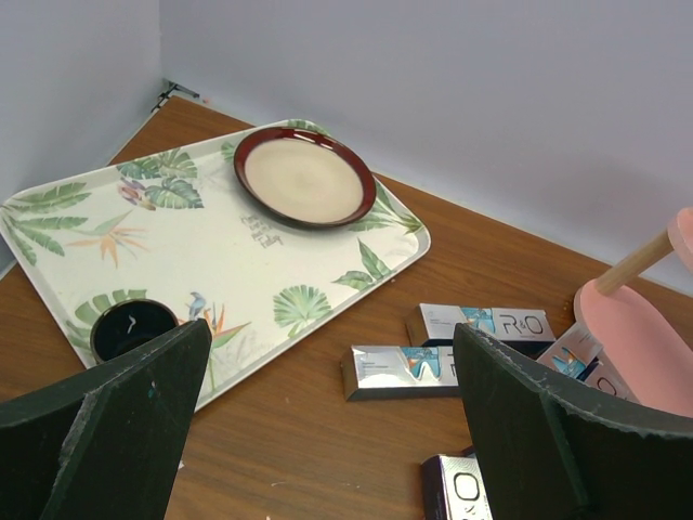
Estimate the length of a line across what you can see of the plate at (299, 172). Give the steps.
Physical span ≈ 20.1 cm
Opposite edges: (235, 154), (374, 200)
Span in the image = √((374 − 235)² + (200 − 154)²) = 146 px
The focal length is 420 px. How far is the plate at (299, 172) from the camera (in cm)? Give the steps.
Distance = focal length × physical span ÷ span in the image = 420 × 20.1 ÷ 146 = 57.8 cm
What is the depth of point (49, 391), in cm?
8.5
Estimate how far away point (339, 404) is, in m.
0.436
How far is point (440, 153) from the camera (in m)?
0.689
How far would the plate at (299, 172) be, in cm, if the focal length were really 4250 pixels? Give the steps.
Distance = focal length × physical span ÷ span in the image = 4250 × 20.1 ÷ 146 = 585.1 cm
